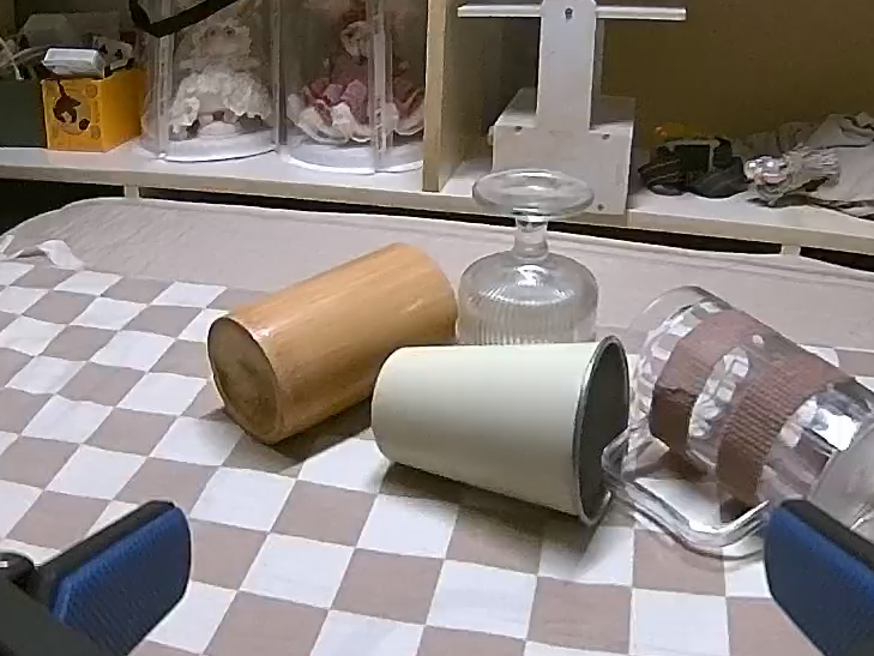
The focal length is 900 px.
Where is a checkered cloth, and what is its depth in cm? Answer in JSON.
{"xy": [361, 599], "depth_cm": 35.2}
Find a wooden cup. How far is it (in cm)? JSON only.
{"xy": [301, 355], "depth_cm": 42.3}
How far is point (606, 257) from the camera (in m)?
0.799
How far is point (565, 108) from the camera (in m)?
0.814
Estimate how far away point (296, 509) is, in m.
0.400
